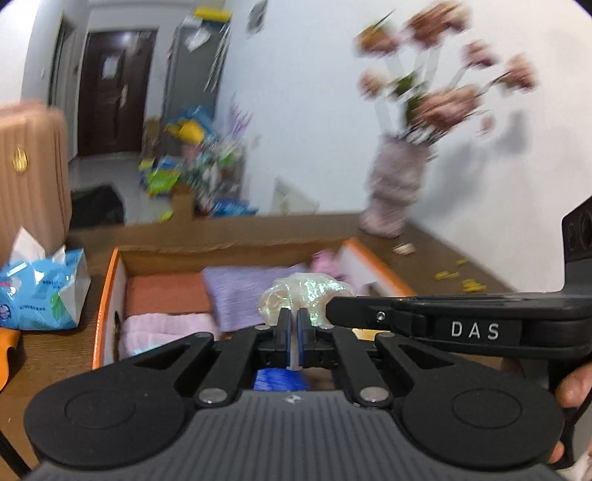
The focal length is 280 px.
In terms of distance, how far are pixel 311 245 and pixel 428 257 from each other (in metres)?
0.352

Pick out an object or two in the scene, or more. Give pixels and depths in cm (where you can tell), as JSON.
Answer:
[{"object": "crumpled clear plastic bag", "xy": [307, 292]}, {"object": "blue tissue pack", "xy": [41, 292]}, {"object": "rust towel", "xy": [167, 292], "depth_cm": 29.3}, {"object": "orange-edged cardboard box", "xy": [107, 292], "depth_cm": 21.6}, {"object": "wooden table", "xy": [444, 252], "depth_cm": 64.5}, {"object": "pink towel", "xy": [167, 328], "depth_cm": 24.0}]

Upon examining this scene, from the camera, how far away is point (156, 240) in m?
0.442

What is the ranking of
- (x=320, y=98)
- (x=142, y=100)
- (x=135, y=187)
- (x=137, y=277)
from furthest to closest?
(x=142, y=100) > (x=135, y=187) > (x=320, y=98) > (x=137, y=277)

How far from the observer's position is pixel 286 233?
0.560 meters

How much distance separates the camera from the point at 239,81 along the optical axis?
1.980m

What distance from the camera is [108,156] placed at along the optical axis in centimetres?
353.1

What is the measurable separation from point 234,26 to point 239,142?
1.394 meters

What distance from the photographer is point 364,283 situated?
37.8 centimetres

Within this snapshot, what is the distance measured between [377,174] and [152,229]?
0.499 meters

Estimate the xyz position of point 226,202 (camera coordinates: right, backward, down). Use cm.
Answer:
(-49.7, -196.3, -32.4)

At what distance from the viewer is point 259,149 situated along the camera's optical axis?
174.7cm

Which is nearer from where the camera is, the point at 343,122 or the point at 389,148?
the point at 389,148

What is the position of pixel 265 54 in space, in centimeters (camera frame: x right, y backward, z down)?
(-20.9, -158.0, -134.3)

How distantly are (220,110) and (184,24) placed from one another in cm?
107.6

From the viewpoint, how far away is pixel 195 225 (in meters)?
0.516

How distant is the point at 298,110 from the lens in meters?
1.327

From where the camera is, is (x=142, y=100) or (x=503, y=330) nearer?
(x=503, y=330)
